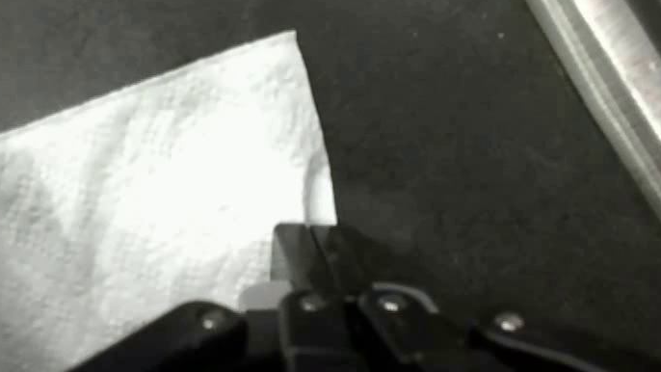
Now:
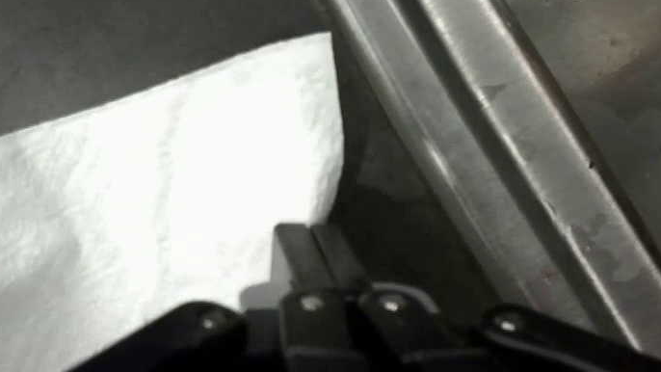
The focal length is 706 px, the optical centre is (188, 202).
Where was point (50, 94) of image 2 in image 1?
[122, 75]
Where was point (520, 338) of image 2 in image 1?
on the gripper
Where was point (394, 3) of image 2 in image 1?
out of view
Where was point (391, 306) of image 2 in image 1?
on the gripper
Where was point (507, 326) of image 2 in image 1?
on the gripper
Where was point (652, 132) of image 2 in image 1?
out of view
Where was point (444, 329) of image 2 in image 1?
on the gripper
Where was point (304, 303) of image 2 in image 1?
on the gripper
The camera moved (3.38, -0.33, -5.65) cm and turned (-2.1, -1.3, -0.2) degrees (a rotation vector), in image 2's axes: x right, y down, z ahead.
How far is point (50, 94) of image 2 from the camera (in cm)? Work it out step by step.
In image 1: (122, 75)
Lens distortion: small
Corrected for the turn = (122, 75) rotated by (2.1, 1.3, 0.2) degrees = (138, 48)
Parallax in x = 138 - 50 = 88 px
Pixels from centre = 138 - 188 = -50 px
Depth = (focal length * move right - pixels from centre * move ahead) / parallax = (706 * 3.38 - (-50) * (-5.65)) / 88 = (2386.28 - 282.5) / 88 = 2103.78 / 88 = 23.9 cm
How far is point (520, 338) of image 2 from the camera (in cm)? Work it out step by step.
In image 1: it moves with the camera, so can't triangulate
Estimated depth: about 11.6 cm
